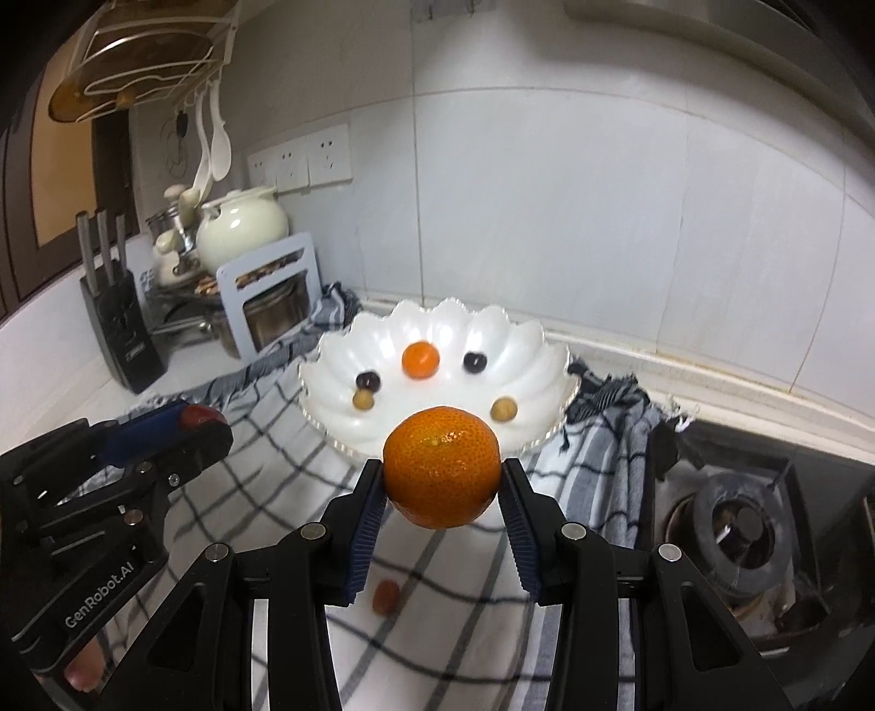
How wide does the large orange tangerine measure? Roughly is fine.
about 40 millimetres
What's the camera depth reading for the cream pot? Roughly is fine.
about 385 millimetres
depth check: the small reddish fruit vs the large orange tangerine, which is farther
the small reddish fruit
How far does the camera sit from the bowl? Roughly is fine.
about 400 millimetres
